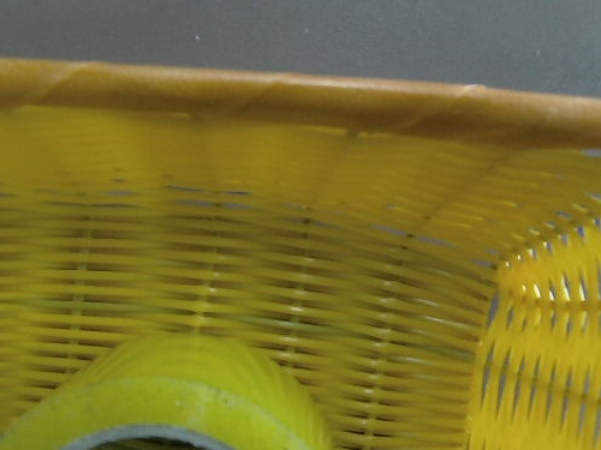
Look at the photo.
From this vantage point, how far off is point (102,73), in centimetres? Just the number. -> 12.5
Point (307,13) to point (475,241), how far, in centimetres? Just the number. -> 9.7
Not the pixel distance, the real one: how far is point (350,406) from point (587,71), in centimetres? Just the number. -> 14.1
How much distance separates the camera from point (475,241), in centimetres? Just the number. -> 18.1
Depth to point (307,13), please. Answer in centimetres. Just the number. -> 19.7
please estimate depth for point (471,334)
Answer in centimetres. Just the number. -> 18.8
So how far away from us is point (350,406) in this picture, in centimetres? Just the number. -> 18.6
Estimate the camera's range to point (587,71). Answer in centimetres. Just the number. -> 19.8
